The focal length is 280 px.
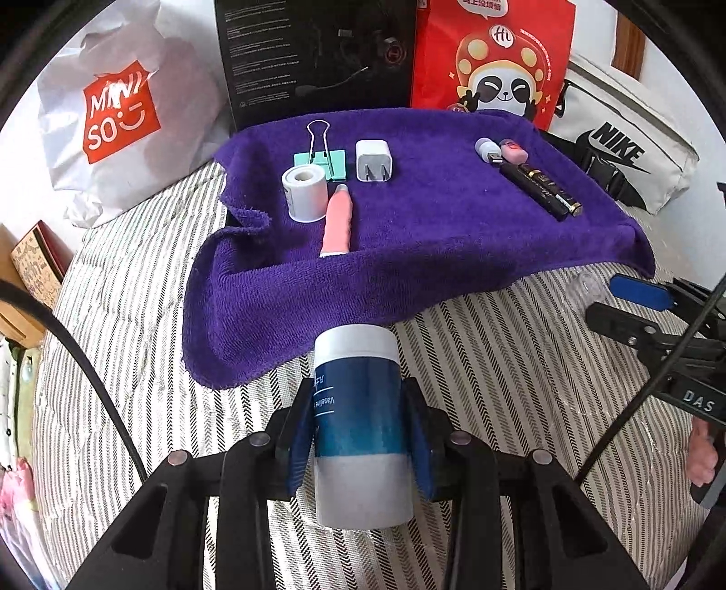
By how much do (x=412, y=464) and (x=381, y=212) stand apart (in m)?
0.156

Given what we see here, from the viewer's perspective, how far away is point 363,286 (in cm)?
12.3

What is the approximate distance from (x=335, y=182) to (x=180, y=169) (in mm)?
181

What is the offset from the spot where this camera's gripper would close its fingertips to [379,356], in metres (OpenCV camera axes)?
(0.008, -0.020, -0.029)

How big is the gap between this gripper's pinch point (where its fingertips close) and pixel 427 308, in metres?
0.056

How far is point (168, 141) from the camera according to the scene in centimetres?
18.2

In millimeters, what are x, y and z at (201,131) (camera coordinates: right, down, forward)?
(-168, -196, 214)

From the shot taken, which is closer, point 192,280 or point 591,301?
point 192,280

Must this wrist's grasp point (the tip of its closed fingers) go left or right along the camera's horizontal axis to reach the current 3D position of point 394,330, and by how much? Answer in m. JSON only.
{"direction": "right", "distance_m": 0.018}

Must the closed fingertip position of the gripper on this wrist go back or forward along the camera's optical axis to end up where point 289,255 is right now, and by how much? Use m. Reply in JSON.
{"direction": "forward", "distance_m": 0.032}

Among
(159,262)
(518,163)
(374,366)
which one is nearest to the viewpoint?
(374,366)

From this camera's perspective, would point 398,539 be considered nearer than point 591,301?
Yes

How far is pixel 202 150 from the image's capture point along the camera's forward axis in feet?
0.760

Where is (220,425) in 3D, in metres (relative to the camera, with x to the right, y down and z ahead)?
(-0.067, 0.054, 0.116)

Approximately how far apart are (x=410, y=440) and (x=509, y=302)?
0.352 ft

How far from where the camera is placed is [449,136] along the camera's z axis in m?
0.249

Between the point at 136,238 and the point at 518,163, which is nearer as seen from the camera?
the point at 136,238

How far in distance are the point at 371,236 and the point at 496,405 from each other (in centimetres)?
12.2

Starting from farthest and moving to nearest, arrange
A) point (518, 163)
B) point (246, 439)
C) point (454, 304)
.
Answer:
point (518, 163), point (454, 304), point (246, 439)

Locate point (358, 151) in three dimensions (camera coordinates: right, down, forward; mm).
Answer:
(0, -126, 188)

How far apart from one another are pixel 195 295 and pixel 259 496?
9.4cm

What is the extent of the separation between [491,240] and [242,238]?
125 millimetres

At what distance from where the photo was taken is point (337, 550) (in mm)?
87

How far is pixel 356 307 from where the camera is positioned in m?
0.130

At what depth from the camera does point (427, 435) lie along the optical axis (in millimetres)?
79

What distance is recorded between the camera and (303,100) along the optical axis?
0.774 ft

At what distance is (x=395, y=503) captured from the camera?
7.8 cm
